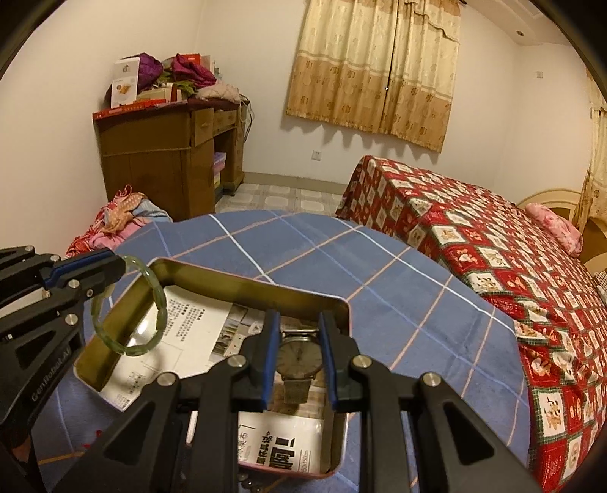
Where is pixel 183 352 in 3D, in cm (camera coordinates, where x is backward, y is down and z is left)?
(-18.1, 8.5, 10.2)

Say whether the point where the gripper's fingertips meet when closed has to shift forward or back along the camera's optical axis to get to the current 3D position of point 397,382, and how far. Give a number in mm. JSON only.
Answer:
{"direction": "back", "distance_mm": 64}

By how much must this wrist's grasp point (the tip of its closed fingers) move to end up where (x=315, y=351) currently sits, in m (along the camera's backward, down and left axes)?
(0.010, 0.014, -0.009)

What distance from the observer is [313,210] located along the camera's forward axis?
6.034 ft

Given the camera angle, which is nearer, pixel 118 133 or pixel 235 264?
pixel 235 264

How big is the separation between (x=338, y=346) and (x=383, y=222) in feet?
2.78

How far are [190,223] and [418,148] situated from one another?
2.26 m

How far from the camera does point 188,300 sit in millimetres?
227

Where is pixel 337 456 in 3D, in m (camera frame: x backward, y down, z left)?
(-0.104, 0.122, -0.025)

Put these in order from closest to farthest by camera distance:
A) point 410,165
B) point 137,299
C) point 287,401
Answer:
point 287,401 → point 137,299 → point 410,165

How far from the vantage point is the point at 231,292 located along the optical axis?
0.734ft

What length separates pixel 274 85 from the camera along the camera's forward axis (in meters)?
1.58

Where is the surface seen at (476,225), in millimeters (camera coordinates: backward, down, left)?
(-539, -99, -539)

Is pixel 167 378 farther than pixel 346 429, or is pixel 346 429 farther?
pixel 346 429

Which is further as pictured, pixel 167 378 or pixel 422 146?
pixel 422 146

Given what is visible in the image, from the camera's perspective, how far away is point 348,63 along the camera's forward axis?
1.37 m

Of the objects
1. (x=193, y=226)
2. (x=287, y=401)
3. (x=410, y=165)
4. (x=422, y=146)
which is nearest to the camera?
(x=287, y=401)

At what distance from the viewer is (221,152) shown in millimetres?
1587

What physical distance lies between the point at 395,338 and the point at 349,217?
124.0 centimetres

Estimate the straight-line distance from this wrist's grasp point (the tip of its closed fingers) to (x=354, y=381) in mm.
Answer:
64

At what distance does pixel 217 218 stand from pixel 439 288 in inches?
13.96

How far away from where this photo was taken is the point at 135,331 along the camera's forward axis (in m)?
0.18

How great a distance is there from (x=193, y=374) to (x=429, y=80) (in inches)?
95.48

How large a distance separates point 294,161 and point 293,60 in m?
0.98

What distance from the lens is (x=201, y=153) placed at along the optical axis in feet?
3.29

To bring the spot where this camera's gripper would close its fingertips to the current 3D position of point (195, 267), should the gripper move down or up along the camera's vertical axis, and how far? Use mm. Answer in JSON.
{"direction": "up", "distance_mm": 28}

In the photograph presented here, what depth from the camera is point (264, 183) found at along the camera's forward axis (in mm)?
2152
